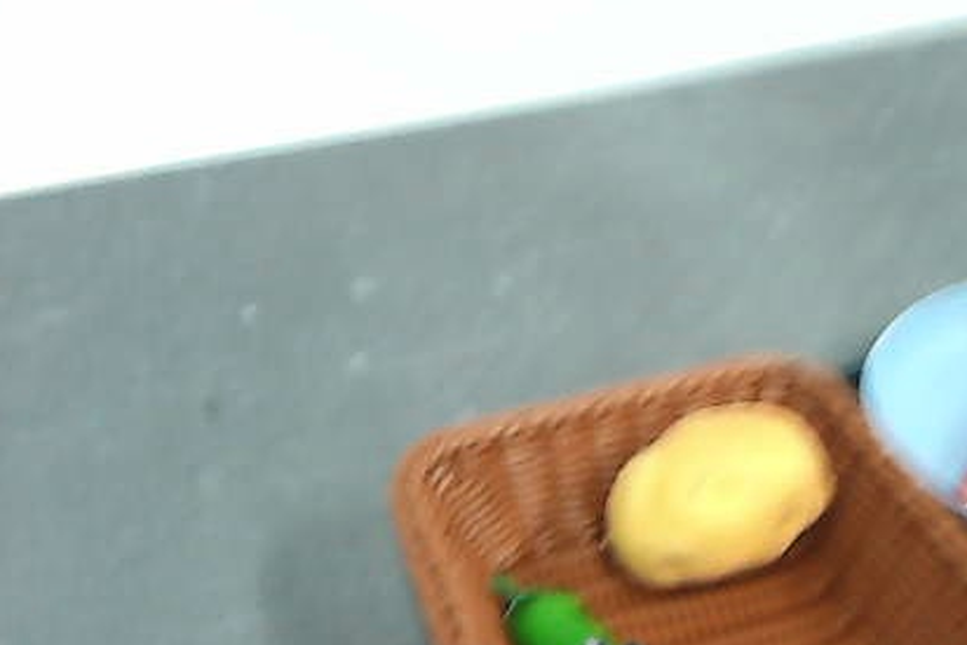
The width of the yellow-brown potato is 6 cm.
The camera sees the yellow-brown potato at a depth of 40 cm.
